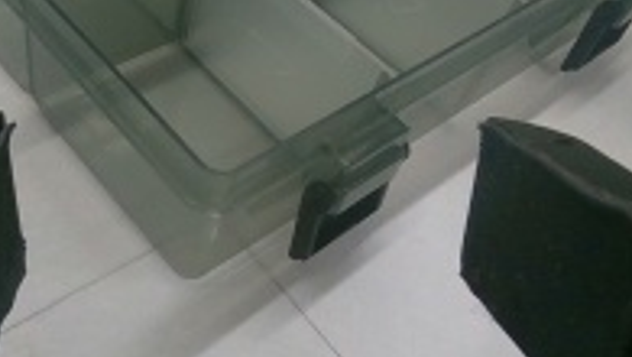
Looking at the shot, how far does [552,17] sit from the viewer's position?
0.19 m

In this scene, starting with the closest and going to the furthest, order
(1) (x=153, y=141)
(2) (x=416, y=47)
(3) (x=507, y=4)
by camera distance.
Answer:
(1) (x=153, y=141) < (3) (x=507, y=4) < (2) (x=416, y=47)

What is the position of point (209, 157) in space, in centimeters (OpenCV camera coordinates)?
(-2.8, -0.5, 17.8)

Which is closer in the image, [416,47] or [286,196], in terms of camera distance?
[286,196]

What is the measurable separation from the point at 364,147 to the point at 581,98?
0.377 feet

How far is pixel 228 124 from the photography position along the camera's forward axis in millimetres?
186

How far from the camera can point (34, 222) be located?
15.3cm

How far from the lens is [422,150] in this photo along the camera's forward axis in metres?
0.20

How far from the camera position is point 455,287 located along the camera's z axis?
176mm

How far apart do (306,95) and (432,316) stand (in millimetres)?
60

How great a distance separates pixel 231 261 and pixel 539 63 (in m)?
0.13

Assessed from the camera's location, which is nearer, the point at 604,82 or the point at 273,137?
the point at 273,137

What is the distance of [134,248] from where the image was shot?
0.513 feet

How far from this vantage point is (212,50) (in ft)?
0.62

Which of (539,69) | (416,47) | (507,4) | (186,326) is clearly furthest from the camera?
(539,69)

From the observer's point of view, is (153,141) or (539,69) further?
(539,69)

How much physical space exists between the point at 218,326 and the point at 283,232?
3.1cm

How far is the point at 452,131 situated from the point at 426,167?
18mm

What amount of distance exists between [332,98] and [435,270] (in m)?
0.05

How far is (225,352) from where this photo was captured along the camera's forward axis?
0.484 feet

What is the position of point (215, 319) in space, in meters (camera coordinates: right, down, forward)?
(-0.022, 0.031, 0.152)

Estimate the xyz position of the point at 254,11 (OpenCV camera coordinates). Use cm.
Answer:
(-1.5, -4.0, 17.0)

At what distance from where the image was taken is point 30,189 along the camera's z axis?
0.517 ft
